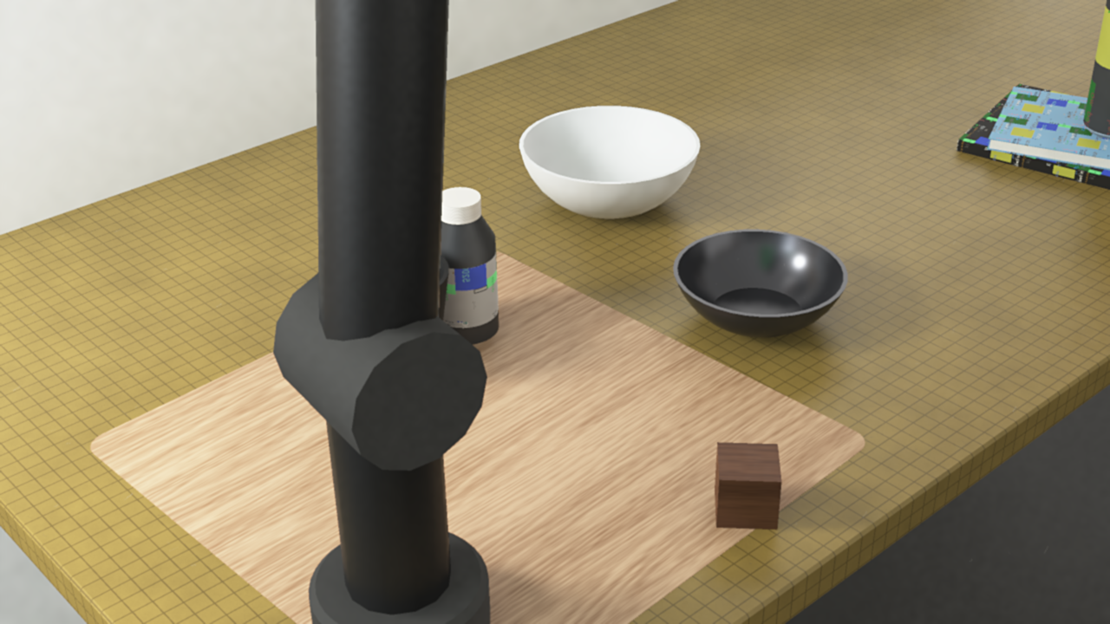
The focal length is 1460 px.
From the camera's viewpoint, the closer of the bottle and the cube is the cube.
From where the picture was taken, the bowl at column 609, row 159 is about 1262 millimetres away.
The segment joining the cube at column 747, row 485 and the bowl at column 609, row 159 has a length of 478 millimetres.
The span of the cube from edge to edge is 38 millimetres.
